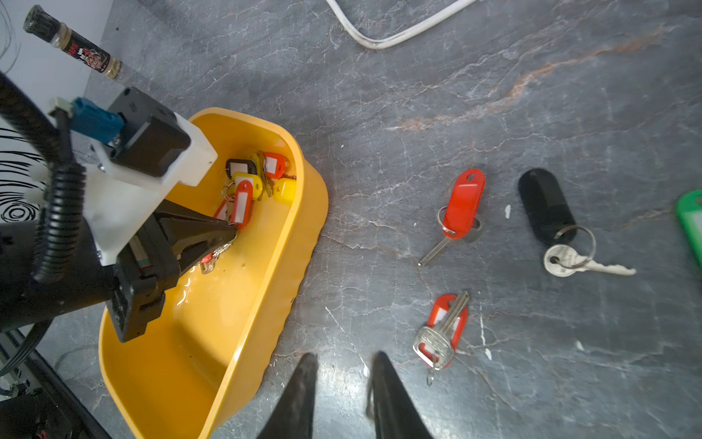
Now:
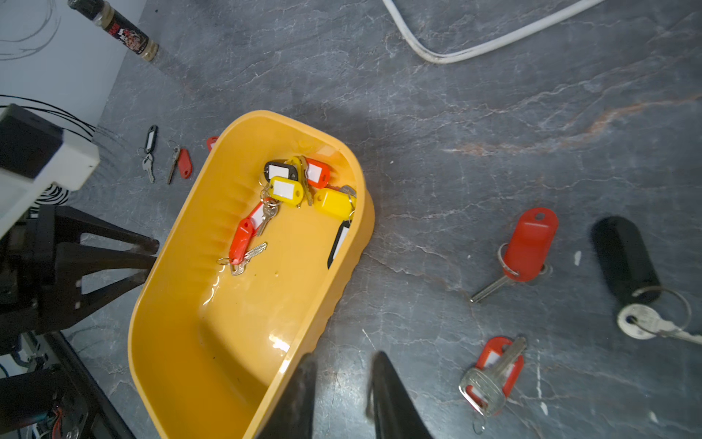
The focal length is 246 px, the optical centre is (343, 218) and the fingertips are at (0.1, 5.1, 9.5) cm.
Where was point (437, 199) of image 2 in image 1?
[384, 175]
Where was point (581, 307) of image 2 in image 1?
[514, 256]
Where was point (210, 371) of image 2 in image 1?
[185, 369]
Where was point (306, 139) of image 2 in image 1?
[257, 131]
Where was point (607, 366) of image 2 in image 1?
[538, 306]
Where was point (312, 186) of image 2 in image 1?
[270, 178]
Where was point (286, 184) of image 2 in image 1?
[246, 178]
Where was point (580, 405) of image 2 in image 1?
[518, 346]
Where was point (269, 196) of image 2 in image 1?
[231, 192]
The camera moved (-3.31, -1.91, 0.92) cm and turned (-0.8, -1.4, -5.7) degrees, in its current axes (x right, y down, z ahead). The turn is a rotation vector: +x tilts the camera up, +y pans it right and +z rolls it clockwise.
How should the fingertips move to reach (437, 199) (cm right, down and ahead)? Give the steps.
Same point in image 1: (384, 175)
Lens distortion: small
Corrected for the turn = (384, 175) rotated by (0.8, 1.4, 5.7) degrees = (395, 176)
Parallax in x = 395 - 437 = -42 px
Pixels from centre = 395 - 343 = 52 px
Depth = (focal length · move right - pixels from centre · move ahead) / parallax = (246 · (-3.31) - 52 · 0.92) / (-42) = (-814.26 - 47.84) / (-42) = -862.1 / (-42) = 20.5 cm
Right of the camera ≈ 7.8 cm
Down from the camera ≈ -1.4 cm
From the fingertips = (right, down, depth) - fingertips = (7.8, -1.4, 20.5) - (0.1, 5.1, 9.5) = (7.7, -6.5, 11.0) cm
Between the fingers? no
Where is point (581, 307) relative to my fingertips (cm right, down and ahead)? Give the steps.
Same point in image 1: (514, 256)
Lens distortion: small
Corrected for the turn = (514, 256) rotated by (0.8, 1.4, 5.7) degrees = (518, 270)
Parallax in x = 518 - 581 = -63 px
Pixels from centre = 518 - 343 = 175 px
Depth = (focal length · move right - pixels from centre · move ahead) / parallax = (246 · (-3.31) - 175 · 0.92) / (-63) = (-814.26 - 161) / (-63) = -975.26 / (-63) = 15.5 cm
Right of the camera ≈ 15.1 cm
Down from the camera ≈ 5.3 cm
From the fingertips = (right, down, depth) - fingertips = (15.1, 5.3, 15.5) - (0.1, 5.1, 9.5) = (15.0, 0.2, 6.0) cm
Between the fingers? no
